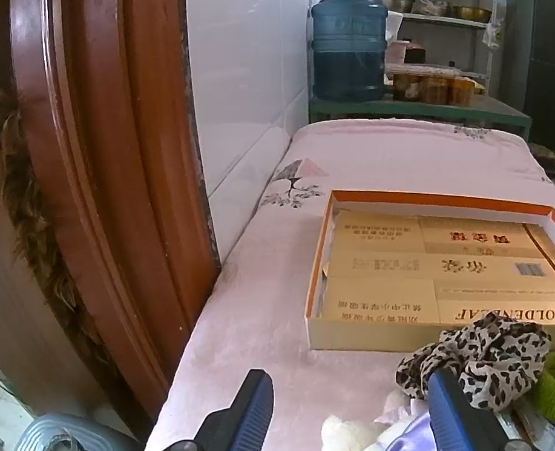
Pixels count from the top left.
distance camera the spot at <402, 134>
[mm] 760mm.
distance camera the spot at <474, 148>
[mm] 691mm.
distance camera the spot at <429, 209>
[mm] 435mm.
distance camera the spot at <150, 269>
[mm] 329mm.
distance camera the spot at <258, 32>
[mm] 551mm.
